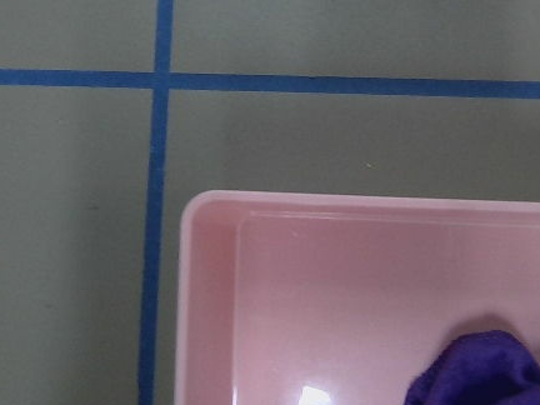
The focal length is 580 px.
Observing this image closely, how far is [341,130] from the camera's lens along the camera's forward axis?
34.0 centimetres

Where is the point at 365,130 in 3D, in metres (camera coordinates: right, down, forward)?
(0.056, -0.042, 0.339)

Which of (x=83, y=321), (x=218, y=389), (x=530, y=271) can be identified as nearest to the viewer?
(x=218, y=389)

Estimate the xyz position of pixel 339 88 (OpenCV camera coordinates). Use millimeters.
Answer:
(41, -68, 340)

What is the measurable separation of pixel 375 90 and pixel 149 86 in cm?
13.6

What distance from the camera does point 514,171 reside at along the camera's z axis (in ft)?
1.091

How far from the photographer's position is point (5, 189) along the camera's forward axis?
1.164 ft

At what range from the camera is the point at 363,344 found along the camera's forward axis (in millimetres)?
335

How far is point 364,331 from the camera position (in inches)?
13.17

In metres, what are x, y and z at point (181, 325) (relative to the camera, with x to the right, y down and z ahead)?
(-0.036, 0.050, 0.240)

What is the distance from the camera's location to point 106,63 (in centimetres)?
35.0

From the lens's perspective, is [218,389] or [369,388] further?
[369,388]

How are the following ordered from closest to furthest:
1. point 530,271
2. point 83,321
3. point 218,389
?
1. point 218,389
2. point 530,271
3. point 83,321

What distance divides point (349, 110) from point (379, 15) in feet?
0.196

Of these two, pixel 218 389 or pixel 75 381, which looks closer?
pixel 218 389

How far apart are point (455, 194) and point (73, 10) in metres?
0.257

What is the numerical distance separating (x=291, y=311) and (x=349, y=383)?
0.168ft

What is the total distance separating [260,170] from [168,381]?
136 millimetres

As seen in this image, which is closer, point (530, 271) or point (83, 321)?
point (530, 271)

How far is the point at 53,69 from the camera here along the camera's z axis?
353mm

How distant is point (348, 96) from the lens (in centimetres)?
33.9

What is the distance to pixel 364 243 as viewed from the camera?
335 millimetres

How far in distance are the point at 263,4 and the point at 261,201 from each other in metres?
0.157
